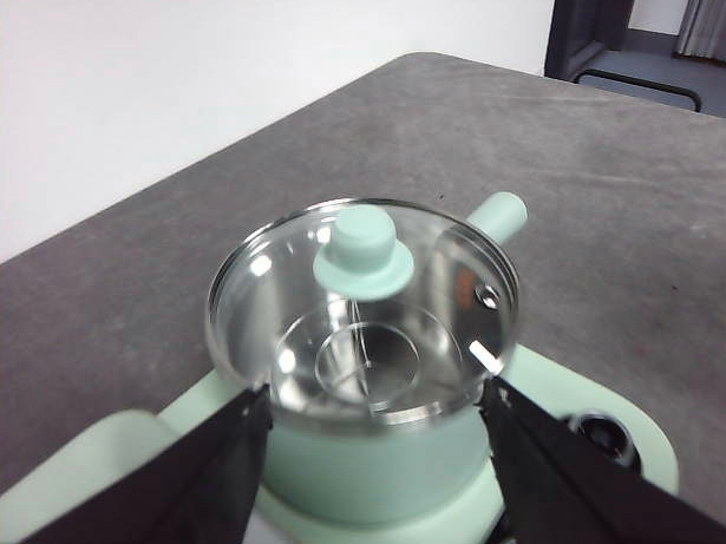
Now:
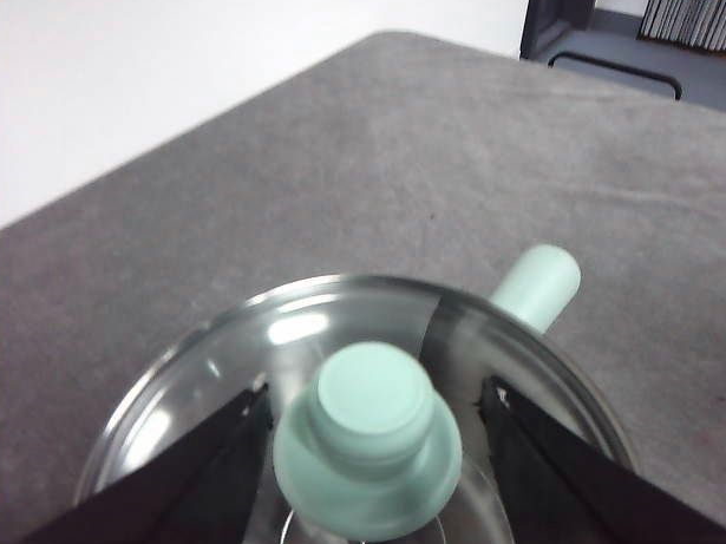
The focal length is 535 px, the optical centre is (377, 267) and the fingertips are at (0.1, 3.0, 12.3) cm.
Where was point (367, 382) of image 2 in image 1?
[362, 220]
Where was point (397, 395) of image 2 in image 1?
[377, 226]
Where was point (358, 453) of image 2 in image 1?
[355, 251]
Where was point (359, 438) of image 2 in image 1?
[354, 239]
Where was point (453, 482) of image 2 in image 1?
[408, 279]
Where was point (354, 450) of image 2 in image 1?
[353, 249]
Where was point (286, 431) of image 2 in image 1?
[319, 256]
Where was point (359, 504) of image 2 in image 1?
[356, 282]
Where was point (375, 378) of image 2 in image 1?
[367, 219]
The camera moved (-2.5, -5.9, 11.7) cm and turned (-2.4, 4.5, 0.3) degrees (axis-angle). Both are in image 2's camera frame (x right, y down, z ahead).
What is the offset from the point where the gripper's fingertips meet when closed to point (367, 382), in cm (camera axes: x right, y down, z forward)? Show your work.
Same point in image 1: (362, 220)
Lens distortion: small
Without the rotation = (362, 220) rotated by (2.4, -4.5, -0.3) degrees = (319, 197)
Shift in y = 197 - 382 = -185 px
Pixels from centre = 197 - 267 = -70 px
Depth = (focal length · move down - pixels from centre · move ahead) / shift = (535 · (-5.9) - (-70) · 11.7) / (-185) = (-3156.5 - (-819)) / (-185) = -2337.5 / (-185) = 12.6 cm
Right of the camera = (x - centre x) · depth / focal length = (367 - 377) · 12.6 / 535 = -0.2 cm
Down from the camera = (y - centre y) · depth / focal length = (382 - 267) · 12.6 / 535 = 2.7 cm
From the fingertips = (right, down, depth) - fingertips = (-0.2, 2.7, 12.6) - (0.1, 3.0, 12.3) = (-0.3, -0.3, 0.3) cm
Would the fingertips close on that exact spot? yes
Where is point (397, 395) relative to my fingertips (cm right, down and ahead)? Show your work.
Same point in image 1: (377, 226)
Lens distortion: small
Without the rotation = (377, 226) rotated by (2.4, -4.5, -0.3) degrees = (335, 203)
Shift in y = 203 - 395 = -192 px
Pixels from centre = 203 - 267 = -64 px
Depth = (focal length · move down - pixels from centre · move ahead) / shift = (535 · (-5.9) - (-64) · 11.7) / (-192) = (-3156.5 - (-748.8)) / (-192) = -2407.7 / (-192) = 12.5 cm
Right of the camera = (x - centre x) · depth / focal length = (397 - 377) · 12.5 / 535 = 0.5 cm
Down from the camera = (y - centre y) · depth / focal length = (395 - 267) · 12.5 / 535 = 3.0 cm
From the fingertips = (right, down, depth) - fingertips = (0.5, 3.0, 12.5) - (0.1, 3.0, 12.3) = (0.4, 0.0, 0.2) cm
Would the fingertips close on that exact spot? yes
